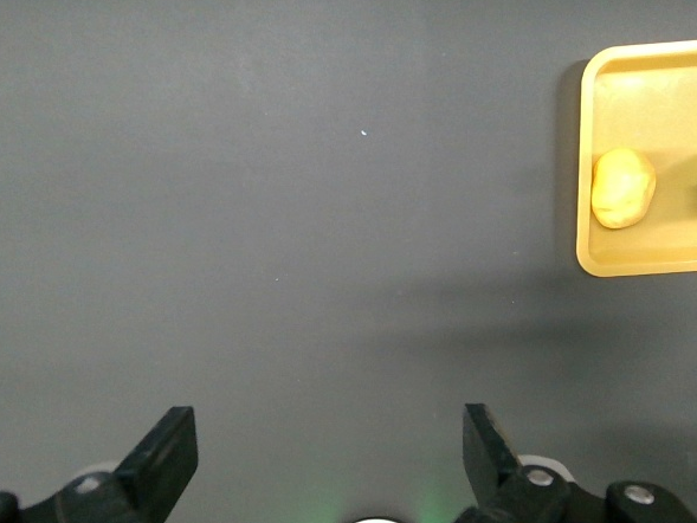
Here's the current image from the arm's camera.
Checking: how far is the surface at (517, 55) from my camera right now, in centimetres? 52.7 cm.
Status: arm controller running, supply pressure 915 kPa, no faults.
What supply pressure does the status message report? 915 kPa
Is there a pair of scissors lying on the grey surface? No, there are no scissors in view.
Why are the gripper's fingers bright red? They aren't red; they're black.
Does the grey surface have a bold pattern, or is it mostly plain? It's mostly plain, with a few tiny pale specks.
